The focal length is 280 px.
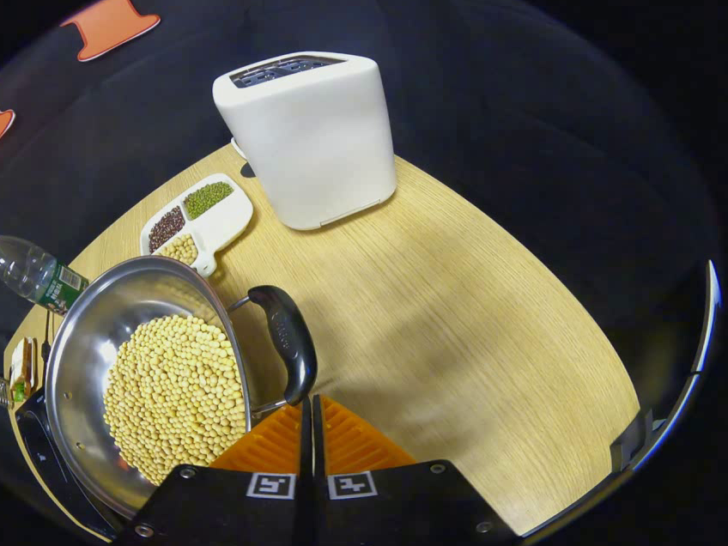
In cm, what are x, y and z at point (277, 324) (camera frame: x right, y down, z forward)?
(-4.2, 2.9, 12.9)

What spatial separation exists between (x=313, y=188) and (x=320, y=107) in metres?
0.074

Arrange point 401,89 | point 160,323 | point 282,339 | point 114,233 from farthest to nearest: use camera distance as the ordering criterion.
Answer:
point 401,89 > point 114,233 > point 160,323 > point 282,339

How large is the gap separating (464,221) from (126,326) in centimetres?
36.3

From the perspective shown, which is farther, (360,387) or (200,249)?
(200,249)

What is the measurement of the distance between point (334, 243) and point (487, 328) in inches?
5.92

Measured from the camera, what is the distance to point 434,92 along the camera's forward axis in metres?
0.483

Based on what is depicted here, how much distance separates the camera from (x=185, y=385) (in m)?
0.178

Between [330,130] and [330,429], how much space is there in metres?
0.199

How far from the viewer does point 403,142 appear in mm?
672

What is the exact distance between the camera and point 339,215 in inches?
9.30

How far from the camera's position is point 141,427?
15.3 cm

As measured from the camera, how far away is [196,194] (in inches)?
12.36

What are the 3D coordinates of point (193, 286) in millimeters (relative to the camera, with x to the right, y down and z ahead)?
(-129, 11, 181)

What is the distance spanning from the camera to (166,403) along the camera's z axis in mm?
168

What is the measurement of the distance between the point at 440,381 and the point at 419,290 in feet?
0.255

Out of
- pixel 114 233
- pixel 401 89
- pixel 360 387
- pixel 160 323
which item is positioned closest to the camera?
pixel 360 387

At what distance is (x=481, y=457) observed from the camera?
13.2cm

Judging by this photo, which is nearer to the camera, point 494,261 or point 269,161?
point 269,161

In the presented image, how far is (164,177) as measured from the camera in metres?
0.429

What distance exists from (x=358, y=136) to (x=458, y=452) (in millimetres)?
255

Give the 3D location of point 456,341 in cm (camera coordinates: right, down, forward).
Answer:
(6.7, 5.3, 18.2)

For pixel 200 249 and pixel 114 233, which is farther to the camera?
pixel 114 233
